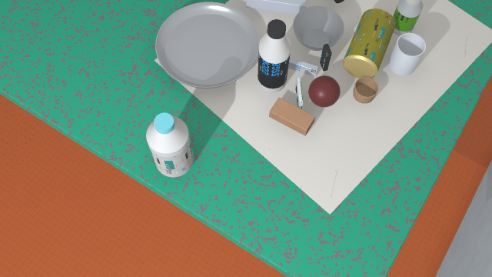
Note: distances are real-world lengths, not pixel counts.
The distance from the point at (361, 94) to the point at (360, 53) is 78 mm.
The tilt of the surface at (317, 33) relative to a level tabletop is 1°.
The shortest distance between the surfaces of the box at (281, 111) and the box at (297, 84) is 4 mm.
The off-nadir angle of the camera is 26°.
